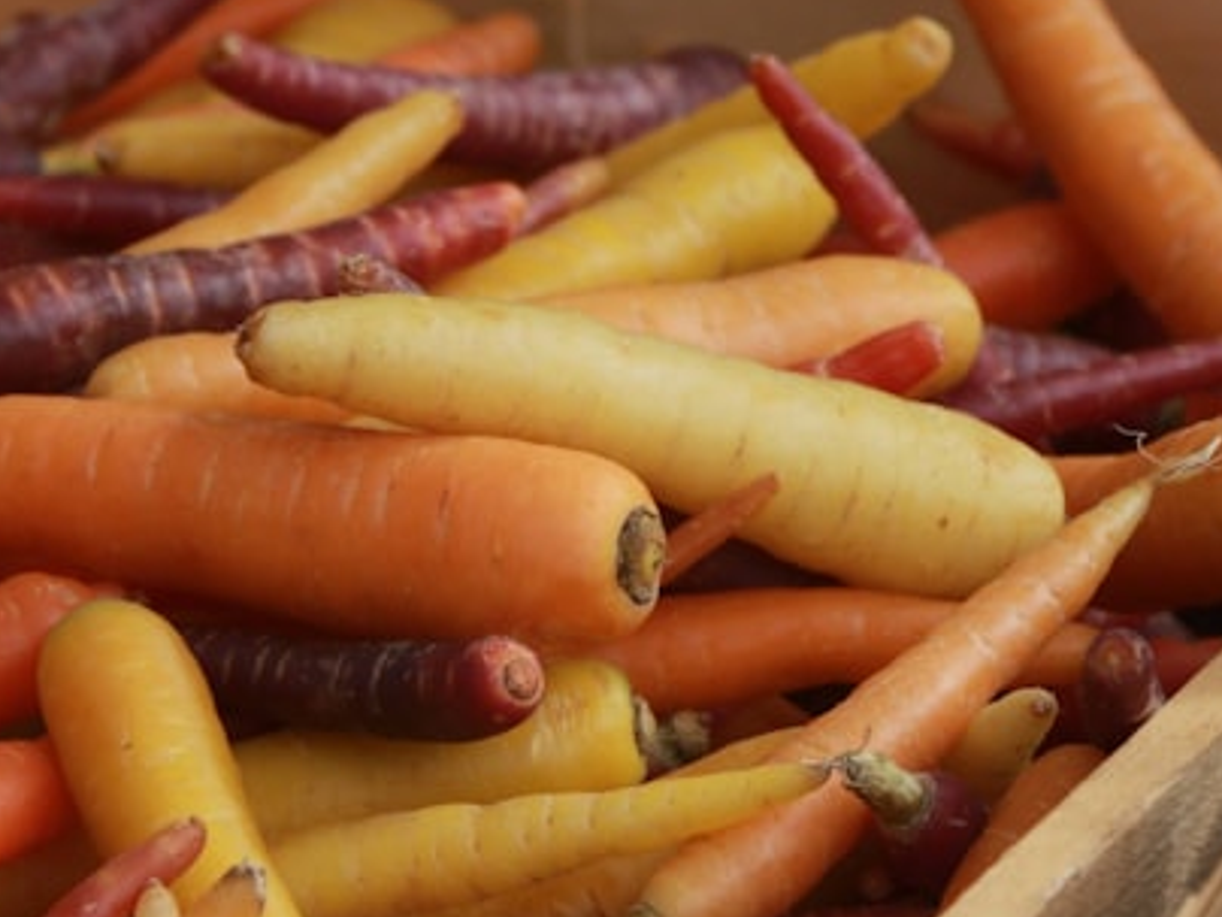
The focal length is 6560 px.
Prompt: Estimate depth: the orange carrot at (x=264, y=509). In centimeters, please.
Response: 107.1 centimeters

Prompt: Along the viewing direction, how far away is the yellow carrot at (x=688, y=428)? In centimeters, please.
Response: 109.1 centimeters

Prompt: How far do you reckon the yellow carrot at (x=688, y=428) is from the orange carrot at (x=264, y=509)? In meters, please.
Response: 0.074 meters

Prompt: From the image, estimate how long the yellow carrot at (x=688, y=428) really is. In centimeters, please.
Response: 13.8 centimeters

